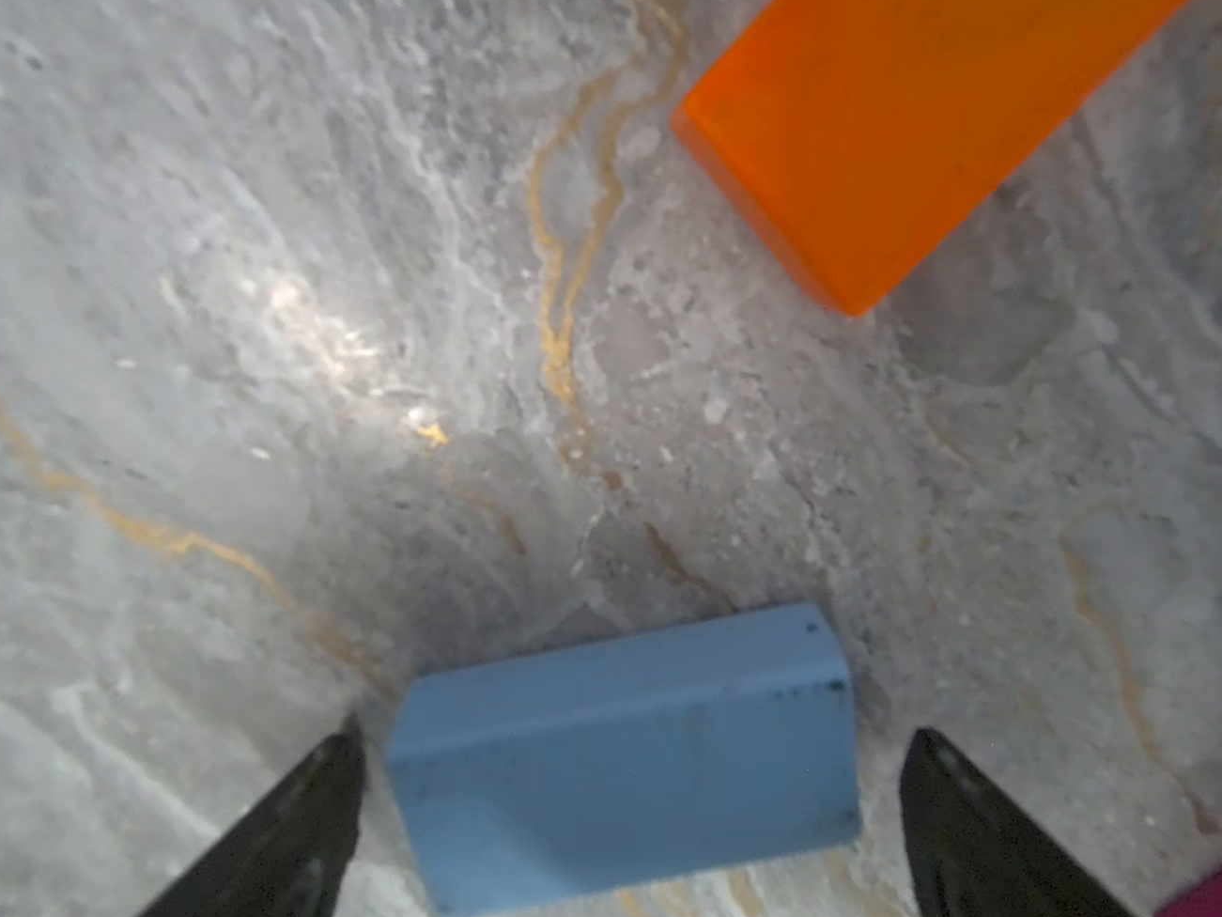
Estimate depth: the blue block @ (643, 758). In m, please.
0.081

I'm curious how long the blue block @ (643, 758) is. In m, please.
0.059

